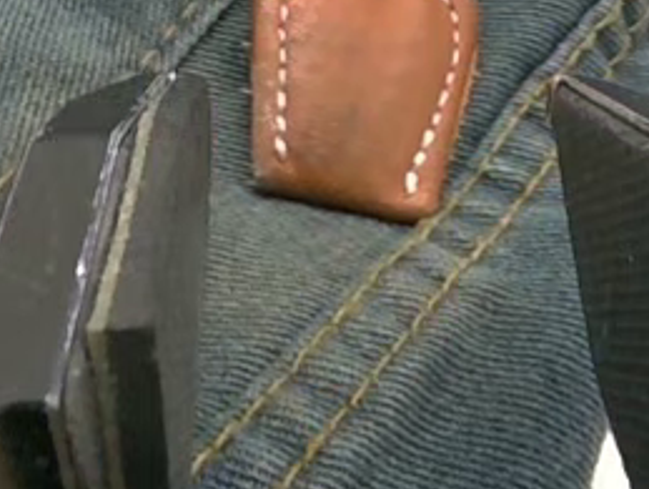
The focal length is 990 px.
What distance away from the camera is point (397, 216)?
0.126 meters

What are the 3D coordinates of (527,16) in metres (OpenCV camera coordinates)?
(0.030, -0.034, 0.143)

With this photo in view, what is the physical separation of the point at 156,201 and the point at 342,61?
6.3 cm

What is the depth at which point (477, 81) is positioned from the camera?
0.138m

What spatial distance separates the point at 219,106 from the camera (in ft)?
0.431

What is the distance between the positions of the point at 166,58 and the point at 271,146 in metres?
0.020

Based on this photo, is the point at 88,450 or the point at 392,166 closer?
the point at 88,450

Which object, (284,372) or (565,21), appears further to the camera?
(565,21)

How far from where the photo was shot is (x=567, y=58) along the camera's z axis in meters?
0.141

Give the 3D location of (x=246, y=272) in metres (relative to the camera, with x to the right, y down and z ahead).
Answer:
(-0.009, 0.003, 0.115)

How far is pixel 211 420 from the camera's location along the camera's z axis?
0.100 m

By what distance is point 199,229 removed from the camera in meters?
0.082

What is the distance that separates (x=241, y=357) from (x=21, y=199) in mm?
42

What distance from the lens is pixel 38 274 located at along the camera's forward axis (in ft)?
0.209

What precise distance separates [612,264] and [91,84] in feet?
0.225

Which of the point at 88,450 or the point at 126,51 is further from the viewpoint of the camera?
the point at 126,51

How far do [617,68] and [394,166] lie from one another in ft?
0.146

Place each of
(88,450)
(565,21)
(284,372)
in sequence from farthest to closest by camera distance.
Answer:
(565,21), (284,372), (88,450)

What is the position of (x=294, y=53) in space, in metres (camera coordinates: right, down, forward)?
(-0.004, -0.025, 0.128)

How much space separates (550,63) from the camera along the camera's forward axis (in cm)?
14.0

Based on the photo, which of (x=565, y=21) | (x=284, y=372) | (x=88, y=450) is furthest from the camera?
(x=565, y=21)

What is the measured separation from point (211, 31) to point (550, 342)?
0.200 feet

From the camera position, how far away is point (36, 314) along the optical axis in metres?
0.062
